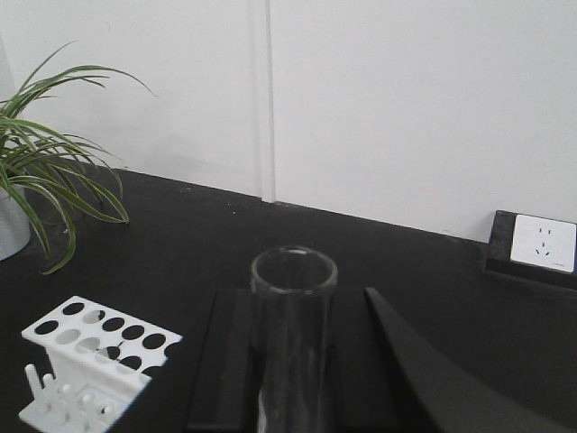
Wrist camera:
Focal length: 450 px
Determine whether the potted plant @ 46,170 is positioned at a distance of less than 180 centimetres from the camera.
Yes.
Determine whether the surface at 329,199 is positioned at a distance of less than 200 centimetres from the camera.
Yes.
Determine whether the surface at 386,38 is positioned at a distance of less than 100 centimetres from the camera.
Yes.
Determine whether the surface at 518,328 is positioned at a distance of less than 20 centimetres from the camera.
No.
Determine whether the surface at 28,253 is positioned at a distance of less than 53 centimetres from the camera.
No.
